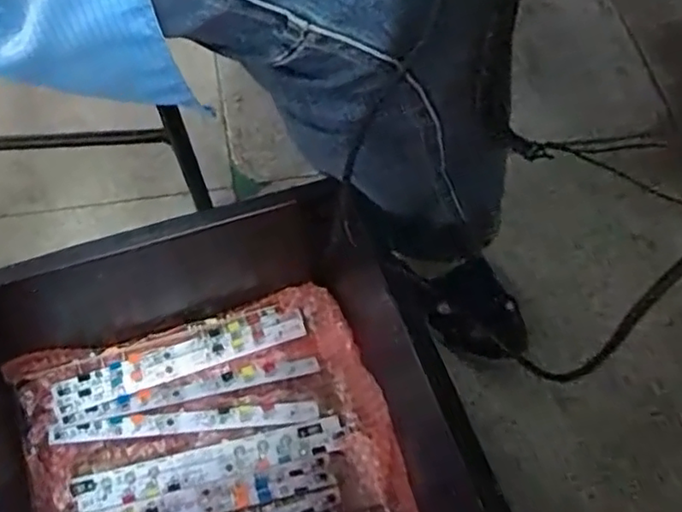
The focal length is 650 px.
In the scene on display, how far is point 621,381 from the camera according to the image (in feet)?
2.628

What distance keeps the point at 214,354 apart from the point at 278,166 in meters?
0.268

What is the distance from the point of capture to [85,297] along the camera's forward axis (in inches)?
28.35

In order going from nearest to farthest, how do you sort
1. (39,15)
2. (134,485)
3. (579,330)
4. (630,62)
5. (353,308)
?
(39,15), (134,485), (353,308), (579,330), (630,62)

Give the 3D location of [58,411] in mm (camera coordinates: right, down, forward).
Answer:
(-311, 172, 673)

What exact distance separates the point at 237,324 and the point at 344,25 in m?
0.460

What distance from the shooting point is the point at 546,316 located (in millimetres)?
819

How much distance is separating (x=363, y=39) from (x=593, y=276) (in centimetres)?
58.0

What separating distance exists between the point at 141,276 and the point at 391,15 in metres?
0.507

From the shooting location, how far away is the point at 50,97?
82.7 centimetres

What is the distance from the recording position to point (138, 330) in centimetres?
72.0

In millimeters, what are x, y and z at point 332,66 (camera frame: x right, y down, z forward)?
(-6, -106, 361)

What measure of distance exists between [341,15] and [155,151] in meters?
0.566

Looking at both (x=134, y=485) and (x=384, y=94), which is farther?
(x=134, y=485)

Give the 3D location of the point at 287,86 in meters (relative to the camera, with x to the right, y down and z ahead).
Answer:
(-0.035, -0.106, 0.400)

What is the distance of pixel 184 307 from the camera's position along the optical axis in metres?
0.737

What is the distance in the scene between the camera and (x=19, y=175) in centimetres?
80.8

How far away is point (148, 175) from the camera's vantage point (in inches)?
32.68

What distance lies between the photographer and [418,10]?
33.7cm

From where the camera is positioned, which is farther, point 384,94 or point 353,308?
point 353,308

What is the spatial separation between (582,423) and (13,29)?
0.689 m

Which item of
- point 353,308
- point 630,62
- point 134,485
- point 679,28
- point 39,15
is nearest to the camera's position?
point 39,15

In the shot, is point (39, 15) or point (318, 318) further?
point (318, 318)
